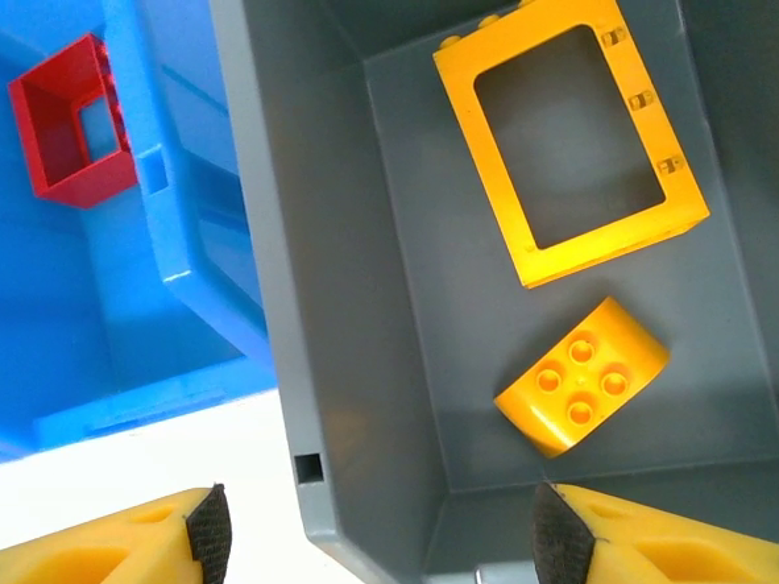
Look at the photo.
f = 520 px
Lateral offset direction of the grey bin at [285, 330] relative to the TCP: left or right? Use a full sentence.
In the photo, the grey bin at [285, 330] is found to the left of the gripper.

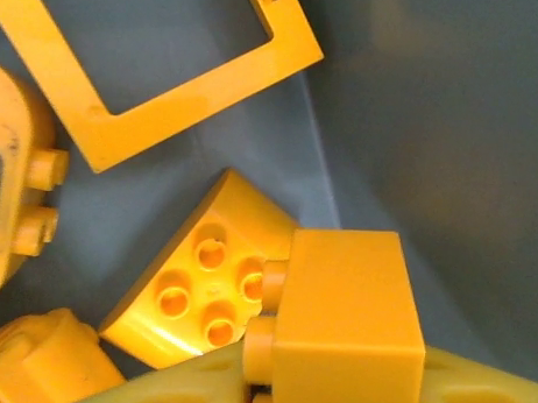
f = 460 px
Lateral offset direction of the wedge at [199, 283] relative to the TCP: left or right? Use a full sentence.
In the photo, the wedge at [199, 283] is found to the left of the gripper.

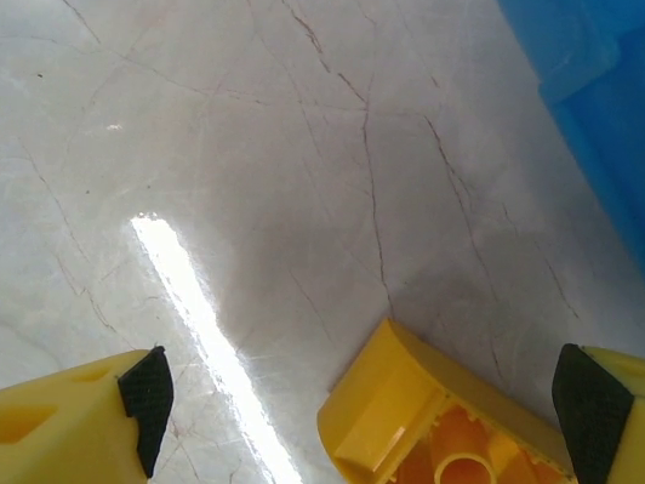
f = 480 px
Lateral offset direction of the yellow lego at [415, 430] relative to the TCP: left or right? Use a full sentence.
In the photo, the yellow lego at [415, 430] is found to the right of the gripper.

